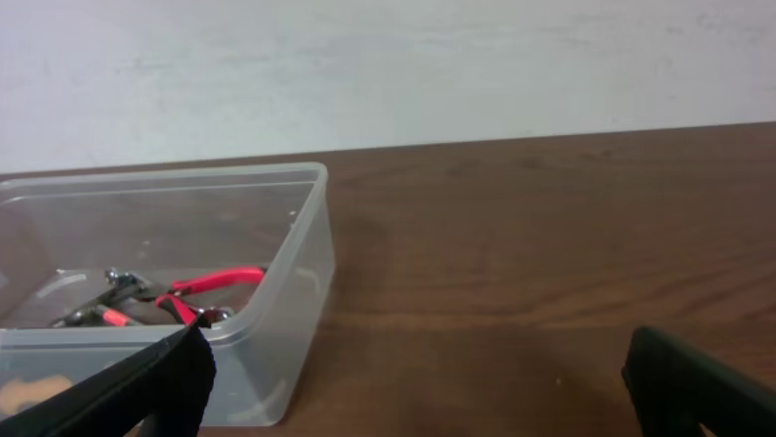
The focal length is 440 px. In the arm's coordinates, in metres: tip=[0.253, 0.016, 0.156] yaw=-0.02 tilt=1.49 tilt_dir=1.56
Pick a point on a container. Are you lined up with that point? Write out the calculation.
Container: at (171, 225)
Going straight down, the gripper lands: below the image
Offset right in the image ≈ -0.237 m
Offset up in the image ≈ 0.266 m
Image right, in the arm's axes = (cos(yaw), sin(yaw)) = (cos(-0.02), sin(-0.02)) = (1.000, -0.020)
Image up, in the arm's axes = (-sin(yaw), cos(yaw)) = (0.020, 1.000)
Move = offset right × image right + offset up × image up = -0.237 × (1.000, -0.020) + 0.266 × (0.020, 1.000) = (-0.232, 0.271) m
Target = tip + move = (0.253, 0.016) + (-0.232, 0.271) = (0.021, 0.287) m
Length of the move = √((-0.232)² + 0.271²) = 0.357 m
Lined up (within 0.02 m)? 0.357 ≥ 0.02, so no
